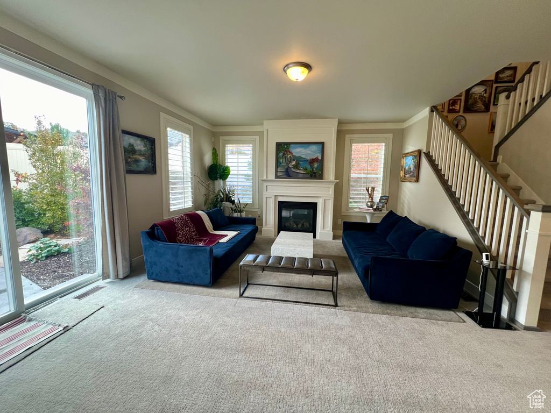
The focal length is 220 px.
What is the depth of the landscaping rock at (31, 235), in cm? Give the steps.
Opposite edges: (16, 238), (41, 231)
Real span ≈ 25.6 cm
Span in the image = √((41 - 16)² + (238 - 231)²) = 26 px
Distance from the camera = focal length · real span / span in the image = 220 · 25.6 / 26 = 216.6 cm
